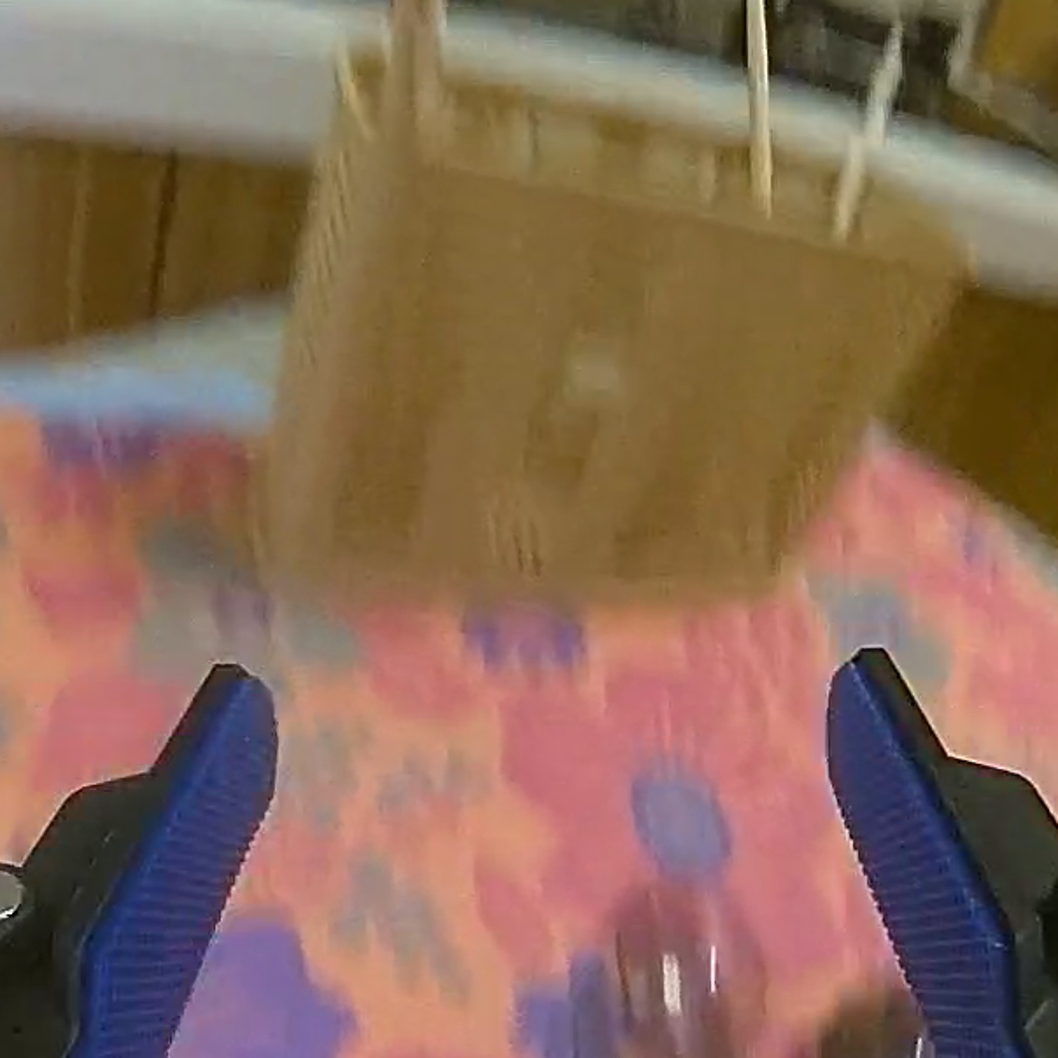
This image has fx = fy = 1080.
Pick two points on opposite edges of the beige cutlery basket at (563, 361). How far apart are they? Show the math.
Real span ~ 15.0 cm
Edges: (557, 595), (663, 127)
Span in pixels = sqrt((663 - 557)**2 + (595 - 127)**2) = 480 px
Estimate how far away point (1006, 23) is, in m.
1.141
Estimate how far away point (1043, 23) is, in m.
1.152
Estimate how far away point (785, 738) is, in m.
0.320
